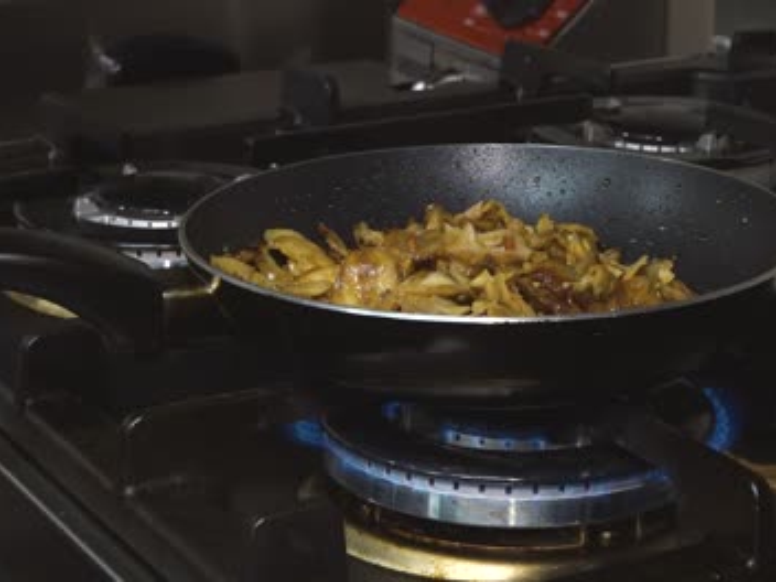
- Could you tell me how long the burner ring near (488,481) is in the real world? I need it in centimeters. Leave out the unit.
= 13.8
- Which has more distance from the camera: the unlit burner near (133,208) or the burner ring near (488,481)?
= unlit burner
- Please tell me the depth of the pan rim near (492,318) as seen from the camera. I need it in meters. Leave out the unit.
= 1.221
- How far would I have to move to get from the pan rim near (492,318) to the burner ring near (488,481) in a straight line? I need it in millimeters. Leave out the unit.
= 65
